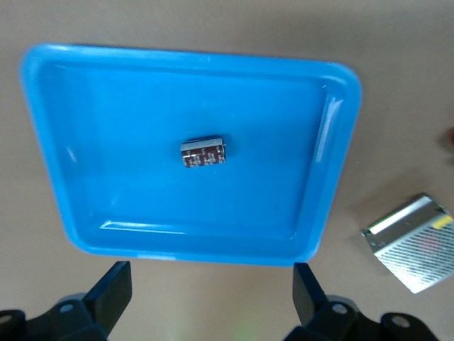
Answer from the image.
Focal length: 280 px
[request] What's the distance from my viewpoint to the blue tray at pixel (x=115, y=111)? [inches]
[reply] about 12.1in
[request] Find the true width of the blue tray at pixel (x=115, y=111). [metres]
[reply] about 0.335m
